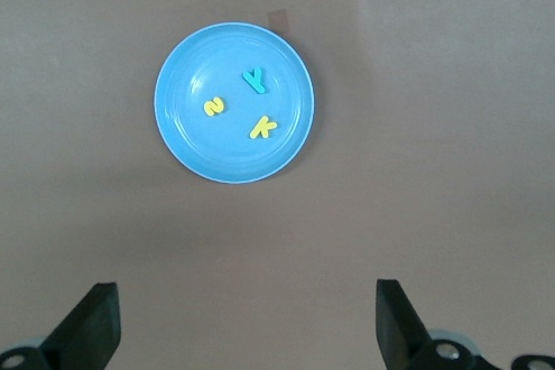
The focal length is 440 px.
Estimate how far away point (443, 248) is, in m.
0.56
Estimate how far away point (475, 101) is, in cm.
54.3
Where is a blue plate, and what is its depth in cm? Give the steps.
Location: (195, 142)
Endpoints: (234, 22), (234, 183)
Apparent size = 183 - 22 = 161 px
Real size ~ 19.9 cm
Depth = focal length * real size / apparent size = 440 * 19.9 / 161 = 54.4 cm
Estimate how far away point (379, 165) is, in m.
0.56
